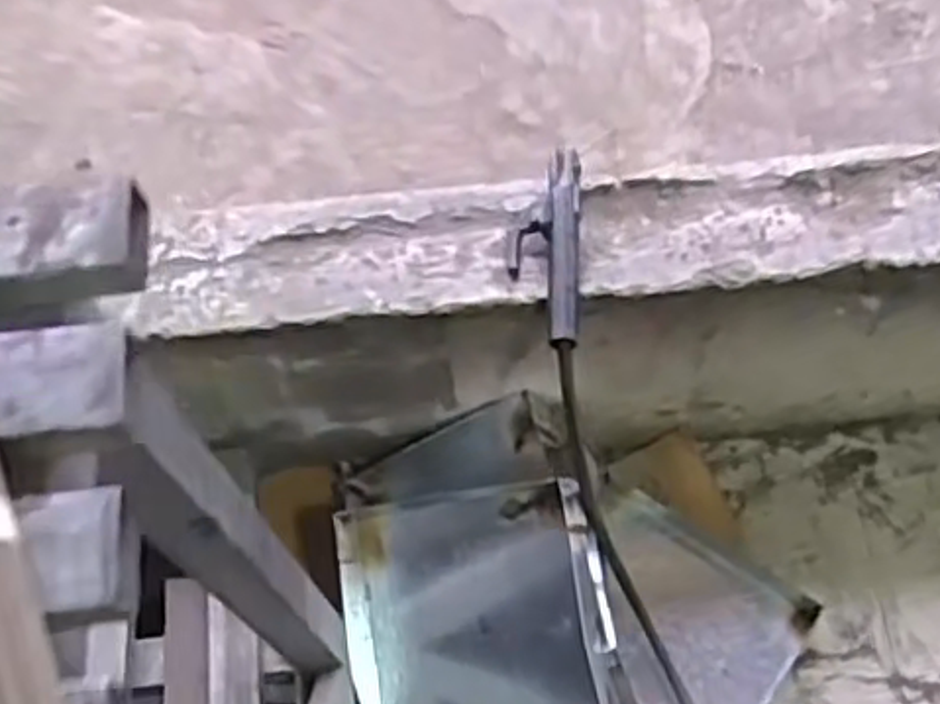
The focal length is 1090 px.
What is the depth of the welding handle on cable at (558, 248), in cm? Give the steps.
Endpoints: (558, 149), (554, 349)
True size ~ 18.9 cm
Apparent size = sqrt((558 - 554)**2 + (349 - 149)**2) = 200 px
Depth = focal length * true size / apparent size = 1090 * 18.9 / 200 = 103.0 cm
